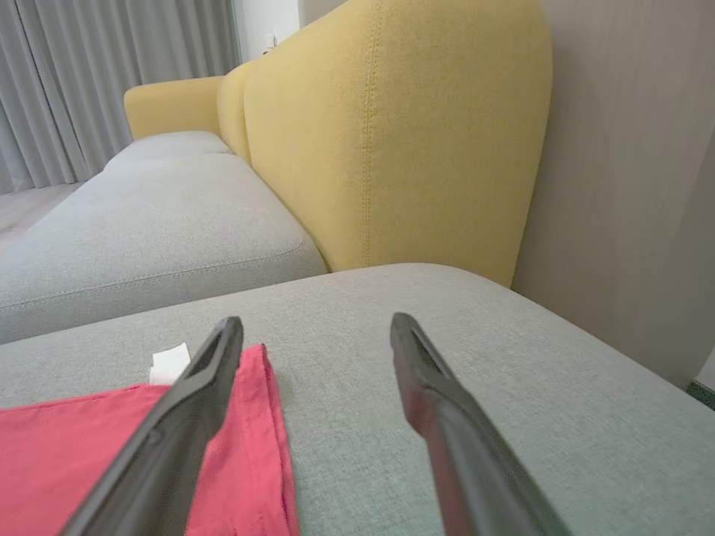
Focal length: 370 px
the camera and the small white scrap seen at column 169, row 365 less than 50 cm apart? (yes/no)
yes

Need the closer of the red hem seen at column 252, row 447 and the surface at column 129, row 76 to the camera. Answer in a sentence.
Between the red hem seen at column 252, row 447 and the surface at column 129, row 76, the one that comes first in depth is the red hem seen at column 252, row 447.

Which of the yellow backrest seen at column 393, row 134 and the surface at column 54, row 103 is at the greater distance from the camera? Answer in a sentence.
In this photo, of the yellow backrest seen at column 393, row 134 and the surface at column 54, row 103, the more distant one is the surface at column 54, row 103.

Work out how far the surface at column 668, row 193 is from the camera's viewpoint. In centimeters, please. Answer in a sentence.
From the viewpoint of this photo, the surface at column 668, row 193 is 46.6 cm away.

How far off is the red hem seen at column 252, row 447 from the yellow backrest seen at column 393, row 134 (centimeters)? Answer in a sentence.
distance from the yellow backrest seen at column 393, row 134 to the red hem seen at column 252, row 447 is roughly 40.8 cm

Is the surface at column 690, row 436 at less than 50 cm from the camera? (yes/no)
yes

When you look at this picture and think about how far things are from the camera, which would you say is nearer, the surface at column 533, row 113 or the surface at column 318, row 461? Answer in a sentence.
Of the two, the surface at column 533, row 113 and the surface at column 318, row 461, the one nearest the camera is the surface at column 318, row 461.

